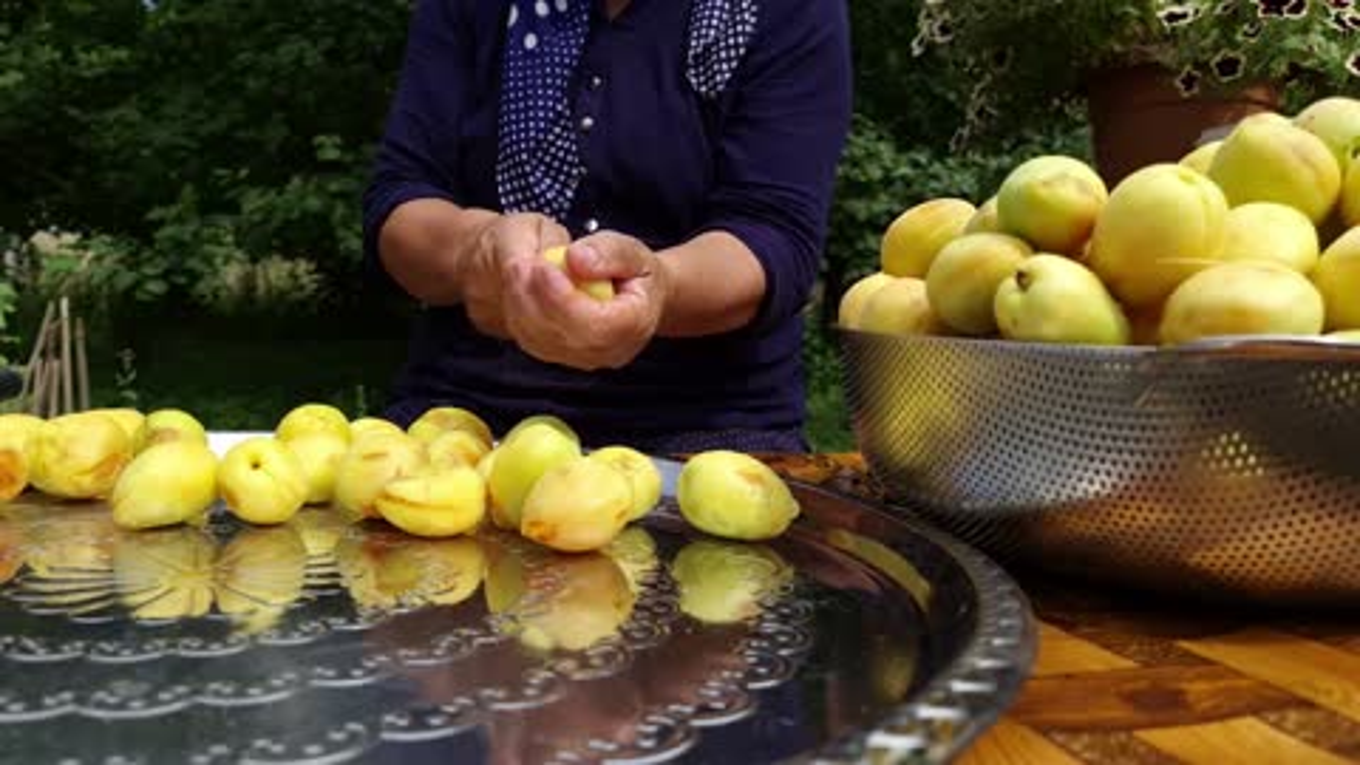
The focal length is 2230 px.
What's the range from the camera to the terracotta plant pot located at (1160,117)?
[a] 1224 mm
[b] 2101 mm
[b]
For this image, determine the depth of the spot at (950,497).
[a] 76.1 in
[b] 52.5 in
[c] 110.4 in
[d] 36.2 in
[b]
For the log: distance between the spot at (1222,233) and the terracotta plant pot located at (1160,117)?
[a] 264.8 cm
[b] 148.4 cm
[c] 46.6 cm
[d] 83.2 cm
[d]
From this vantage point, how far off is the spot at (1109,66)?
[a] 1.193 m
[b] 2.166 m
[b]
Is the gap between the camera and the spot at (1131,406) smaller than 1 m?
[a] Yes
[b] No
[b]
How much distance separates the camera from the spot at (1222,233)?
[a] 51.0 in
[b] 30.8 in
[a]
